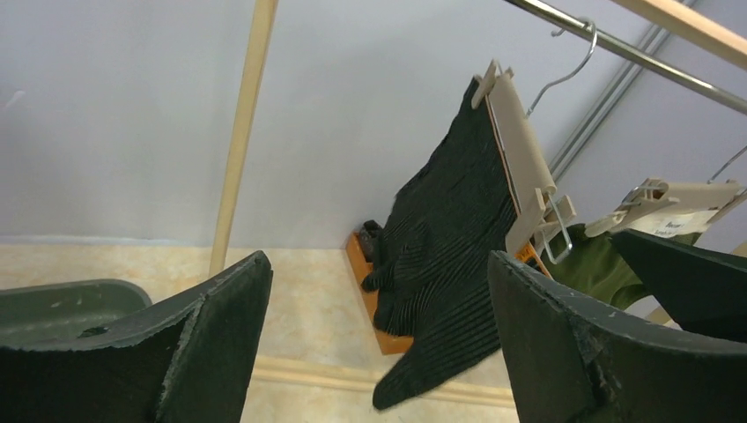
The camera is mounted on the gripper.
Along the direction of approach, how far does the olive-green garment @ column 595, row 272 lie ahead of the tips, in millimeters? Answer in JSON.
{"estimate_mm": 123}
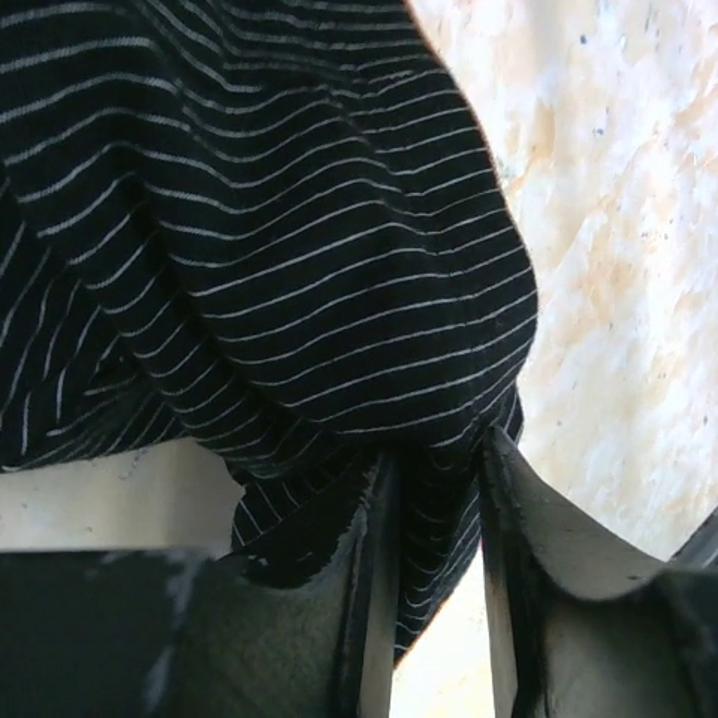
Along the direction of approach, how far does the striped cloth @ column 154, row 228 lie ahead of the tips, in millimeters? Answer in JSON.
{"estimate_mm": 15}
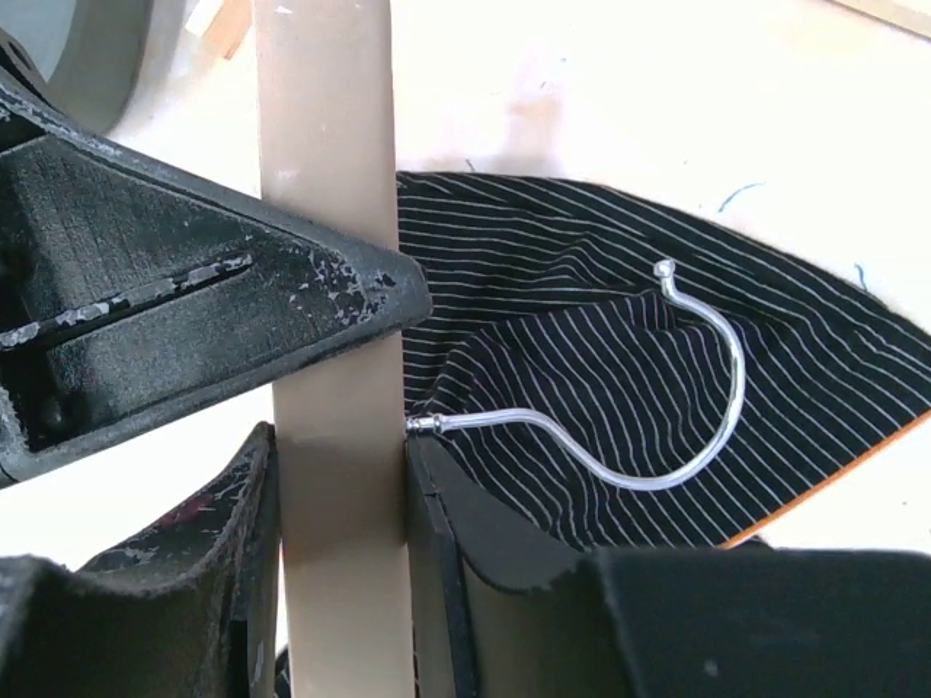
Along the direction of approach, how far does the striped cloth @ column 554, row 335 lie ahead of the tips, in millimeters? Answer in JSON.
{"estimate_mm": 81}
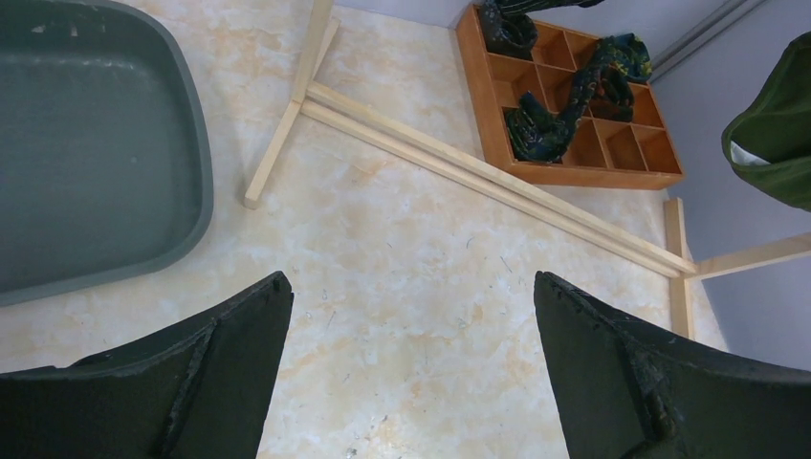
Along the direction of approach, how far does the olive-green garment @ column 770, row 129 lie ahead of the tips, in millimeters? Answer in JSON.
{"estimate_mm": 198}
